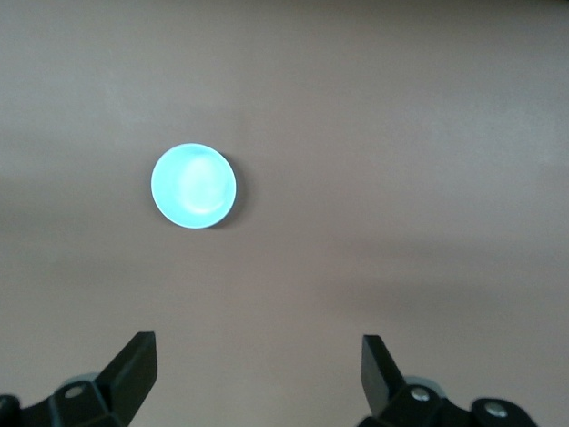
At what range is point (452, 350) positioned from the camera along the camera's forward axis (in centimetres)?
57.6

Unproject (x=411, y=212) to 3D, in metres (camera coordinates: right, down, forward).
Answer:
(0.198, -0.001, 0.547)

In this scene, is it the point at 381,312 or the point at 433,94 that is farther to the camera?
the point at 381,312

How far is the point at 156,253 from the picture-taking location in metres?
0.557

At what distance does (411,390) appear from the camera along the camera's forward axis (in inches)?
4.16

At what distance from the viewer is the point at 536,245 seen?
55.4 centimetres

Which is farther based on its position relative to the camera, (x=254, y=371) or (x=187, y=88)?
(x=254, y=371)

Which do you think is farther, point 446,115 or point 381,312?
point 381,312

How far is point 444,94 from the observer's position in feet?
1.716

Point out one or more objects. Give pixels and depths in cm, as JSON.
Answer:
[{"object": "bare worktop", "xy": [401, 177], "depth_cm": 54.0}, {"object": "blue bowl", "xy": [193, 186], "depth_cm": 53.8}]

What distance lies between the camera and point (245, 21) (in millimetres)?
509

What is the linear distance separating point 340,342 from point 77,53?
60.1 centimetres

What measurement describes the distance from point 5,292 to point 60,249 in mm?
120

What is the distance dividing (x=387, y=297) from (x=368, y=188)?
0.584ft

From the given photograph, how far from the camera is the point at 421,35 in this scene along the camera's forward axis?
1.678 ft

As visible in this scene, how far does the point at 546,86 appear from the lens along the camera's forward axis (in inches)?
20.54

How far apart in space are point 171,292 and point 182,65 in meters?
0.351

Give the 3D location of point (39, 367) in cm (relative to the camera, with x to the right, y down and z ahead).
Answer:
(-40.9, 25.7, 58.3)
